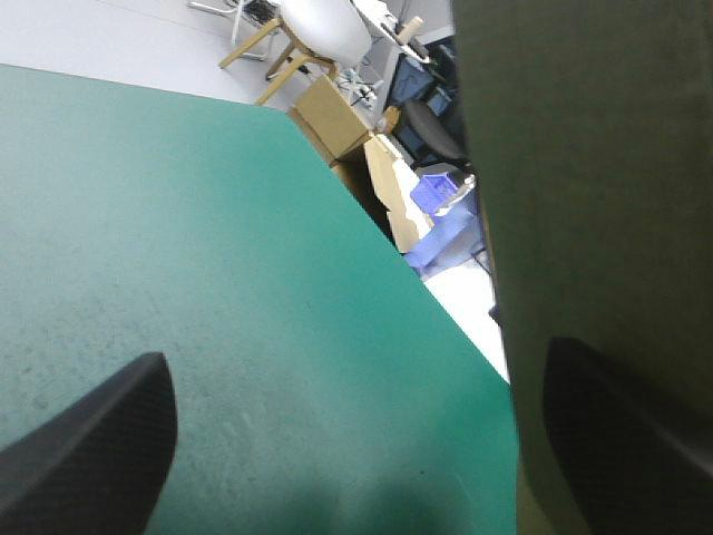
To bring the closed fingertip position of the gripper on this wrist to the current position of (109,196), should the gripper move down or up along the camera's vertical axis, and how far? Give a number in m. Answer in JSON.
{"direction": "up", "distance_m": 0.075}

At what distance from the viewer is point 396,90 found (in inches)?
210.60

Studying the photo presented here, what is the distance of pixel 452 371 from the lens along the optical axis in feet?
2.575

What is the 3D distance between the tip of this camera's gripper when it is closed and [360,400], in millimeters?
495

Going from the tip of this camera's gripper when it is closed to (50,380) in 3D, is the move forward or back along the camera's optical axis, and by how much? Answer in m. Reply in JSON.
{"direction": "forward", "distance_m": 0.261}

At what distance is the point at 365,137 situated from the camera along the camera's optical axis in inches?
57.48

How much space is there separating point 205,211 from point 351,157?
87.3 cm

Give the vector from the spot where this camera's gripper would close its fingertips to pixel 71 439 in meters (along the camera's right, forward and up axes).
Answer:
(-0.043, -0.038, 0.002)

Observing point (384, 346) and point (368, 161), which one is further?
point (368, 161)

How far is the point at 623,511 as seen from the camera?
90 millimetres

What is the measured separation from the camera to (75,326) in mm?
423

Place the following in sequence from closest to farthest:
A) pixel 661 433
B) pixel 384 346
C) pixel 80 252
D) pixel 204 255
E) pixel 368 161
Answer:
pixel 661 433 < pixel 80 252 < pixel 204 255 < pixel 384 346 < pixel 368 161

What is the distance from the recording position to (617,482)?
0.300ft

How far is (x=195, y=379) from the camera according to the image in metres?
0.464

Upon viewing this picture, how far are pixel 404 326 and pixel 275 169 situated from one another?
311 mm

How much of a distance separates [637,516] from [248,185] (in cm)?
71.1

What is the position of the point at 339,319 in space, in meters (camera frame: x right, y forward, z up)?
(-0.016, 0.680, -0.098)

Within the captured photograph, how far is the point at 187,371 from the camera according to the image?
1.523ft

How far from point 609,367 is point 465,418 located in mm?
658

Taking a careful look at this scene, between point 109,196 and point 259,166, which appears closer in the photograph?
point 109,196

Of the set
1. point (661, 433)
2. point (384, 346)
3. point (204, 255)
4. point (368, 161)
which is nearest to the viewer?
point (661, 433)

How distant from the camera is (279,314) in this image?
60.4cm

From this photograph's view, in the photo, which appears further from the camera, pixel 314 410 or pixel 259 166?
pixel 259 166

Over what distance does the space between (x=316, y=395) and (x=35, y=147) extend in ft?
1.188

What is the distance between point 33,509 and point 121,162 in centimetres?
58.7

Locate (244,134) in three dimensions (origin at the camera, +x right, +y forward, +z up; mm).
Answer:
(-169, 869, 167)

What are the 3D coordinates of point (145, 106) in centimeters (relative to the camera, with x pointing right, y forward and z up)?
(-26.9, 72.2, 17.4)
